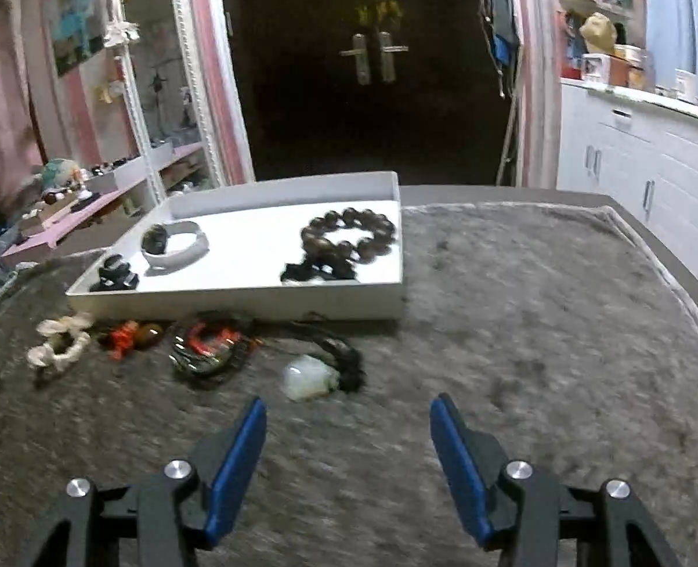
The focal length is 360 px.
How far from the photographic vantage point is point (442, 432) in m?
0.097

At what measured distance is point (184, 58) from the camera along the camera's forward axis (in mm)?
1235

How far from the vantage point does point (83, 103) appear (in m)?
1.358

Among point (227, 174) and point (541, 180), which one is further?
point (227, 174)

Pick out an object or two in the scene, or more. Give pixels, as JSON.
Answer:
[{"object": "black cord", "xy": [350, 368]}]

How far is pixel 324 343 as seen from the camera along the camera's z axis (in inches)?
8.86

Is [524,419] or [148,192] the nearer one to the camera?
[524,419]

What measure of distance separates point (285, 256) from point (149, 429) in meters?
0.207

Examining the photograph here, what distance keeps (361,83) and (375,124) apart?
0.740 feet

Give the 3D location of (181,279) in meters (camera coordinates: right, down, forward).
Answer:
(-0.168, -0.006, 0.331)

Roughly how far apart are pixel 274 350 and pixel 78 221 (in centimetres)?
139.1

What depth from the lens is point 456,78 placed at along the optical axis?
1.491 metres

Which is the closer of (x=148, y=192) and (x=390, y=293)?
(x=390, y=293)

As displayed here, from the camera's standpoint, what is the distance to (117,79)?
1276mm

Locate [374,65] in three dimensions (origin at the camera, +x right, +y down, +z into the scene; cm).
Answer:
(12.5, -107.0, 151.3)

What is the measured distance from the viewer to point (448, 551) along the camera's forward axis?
118 millimetres

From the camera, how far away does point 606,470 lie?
0.430 feet

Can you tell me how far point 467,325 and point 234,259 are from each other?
23.3 centimetres
